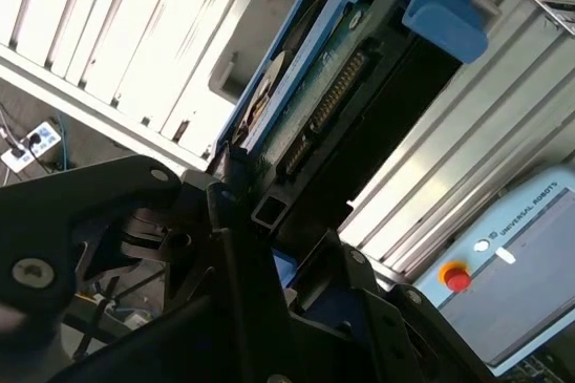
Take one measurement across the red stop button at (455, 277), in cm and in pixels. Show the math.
Actual span ≈ 3.0 cm
Edges: (449, 269), (464, 289)
Span in the image = sqrt((464 - 449)^2 + (289 - 269)^2) = 25 px
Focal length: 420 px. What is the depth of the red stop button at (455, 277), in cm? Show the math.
Distance from the camera = focal length * actual span / span in the image = 420 * 3.0 / 25 = 50.4 cm
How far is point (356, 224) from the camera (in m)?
0.543
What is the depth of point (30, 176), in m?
1.443
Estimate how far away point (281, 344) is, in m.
0.074
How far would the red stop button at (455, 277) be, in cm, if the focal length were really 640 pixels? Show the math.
Distance from the camera = focal length * actual span / span in the image = 640 * 3.0 / 25 = 76.8 cm
